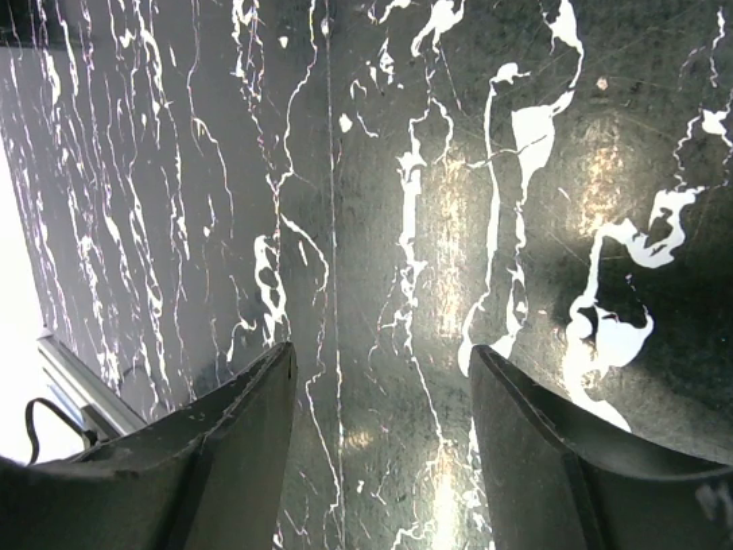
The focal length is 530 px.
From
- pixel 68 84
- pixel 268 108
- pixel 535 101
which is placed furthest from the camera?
pixel 68 84

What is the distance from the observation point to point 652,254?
5.16 inches

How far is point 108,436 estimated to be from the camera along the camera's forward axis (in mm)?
551

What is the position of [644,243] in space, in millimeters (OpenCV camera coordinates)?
(71, -8, 132)

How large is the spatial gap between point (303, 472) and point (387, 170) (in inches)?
7.03

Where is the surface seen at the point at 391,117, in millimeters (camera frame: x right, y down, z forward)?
(9, -55, 186)

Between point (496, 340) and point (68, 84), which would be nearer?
point (496, 340)

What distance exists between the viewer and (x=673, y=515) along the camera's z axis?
47 mm

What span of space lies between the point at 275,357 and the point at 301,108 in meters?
0.128

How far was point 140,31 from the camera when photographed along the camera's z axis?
311mm

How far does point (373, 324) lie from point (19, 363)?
728mm

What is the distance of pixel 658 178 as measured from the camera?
0.127m

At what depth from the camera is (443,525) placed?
0.213 metres

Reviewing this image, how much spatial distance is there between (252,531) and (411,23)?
153 millimetres

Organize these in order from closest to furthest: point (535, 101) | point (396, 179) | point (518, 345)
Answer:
point (535, 101) < point (518, 345) < point (396, 179)

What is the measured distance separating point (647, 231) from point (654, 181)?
13 mm

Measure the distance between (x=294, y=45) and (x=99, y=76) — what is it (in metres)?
0.226

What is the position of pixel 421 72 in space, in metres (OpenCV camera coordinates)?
(0.018, -0.066, 0.172)

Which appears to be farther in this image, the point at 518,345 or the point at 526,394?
the point at 518,345

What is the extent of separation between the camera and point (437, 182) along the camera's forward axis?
0.177 meters

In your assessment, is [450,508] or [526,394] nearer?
[526,394]

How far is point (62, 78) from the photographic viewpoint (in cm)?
42.7

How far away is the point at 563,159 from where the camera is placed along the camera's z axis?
0.471 feet
